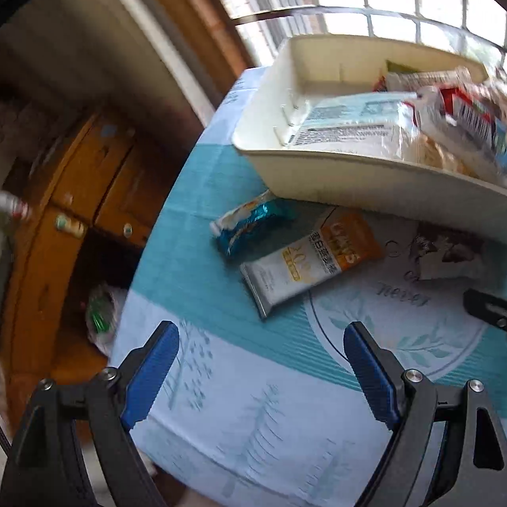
Input: In inches, what is the displacement from the camera's optical center to the blue-wrapped snack? Use the axes x right, y down, z forward.
Output: [-0.3, -1.6, 9.4]
